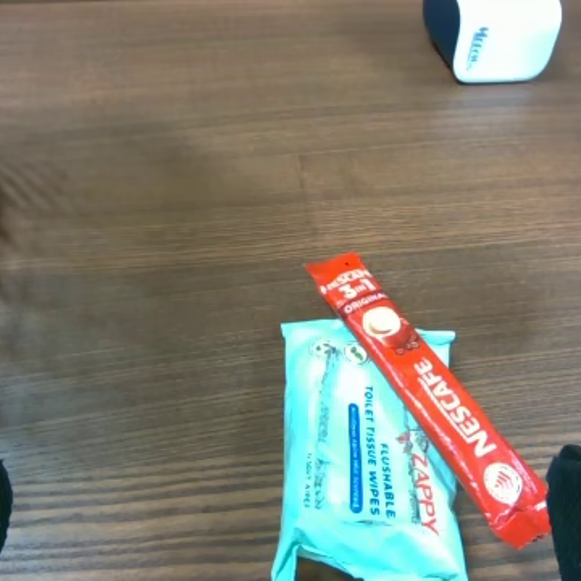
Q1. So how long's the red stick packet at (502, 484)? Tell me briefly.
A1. It's 15.2cm long.

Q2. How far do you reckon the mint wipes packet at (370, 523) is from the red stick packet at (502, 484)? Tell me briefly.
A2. That's roughly 5.4cm.

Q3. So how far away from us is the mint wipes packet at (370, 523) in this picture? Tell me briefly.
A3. The mint wipes packet at (370, 523) sits about 18.8cm away.

